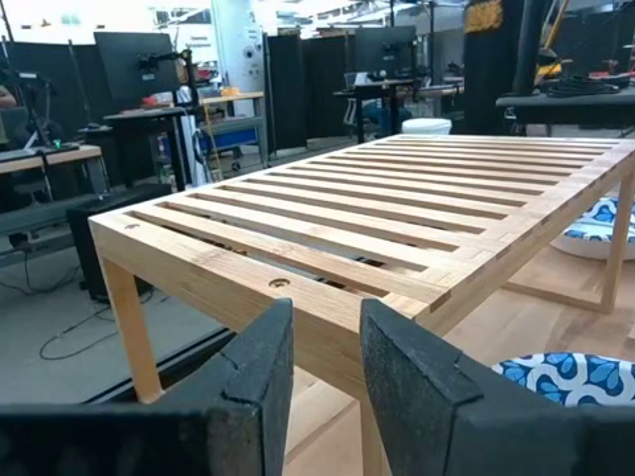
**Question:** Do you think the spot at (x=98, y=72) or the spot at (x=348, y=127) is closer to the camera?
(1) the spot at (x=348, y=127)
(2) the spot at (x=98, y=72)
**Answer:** 2

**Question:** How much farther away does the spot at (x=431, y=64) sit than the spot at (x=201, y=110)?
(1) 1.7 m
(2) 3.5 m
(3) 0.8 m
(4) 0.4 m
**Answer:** 1

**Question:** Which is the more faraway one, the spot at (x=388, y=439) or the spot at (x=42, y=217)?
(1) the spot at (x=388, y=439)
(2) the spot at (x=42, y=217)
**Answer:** 2

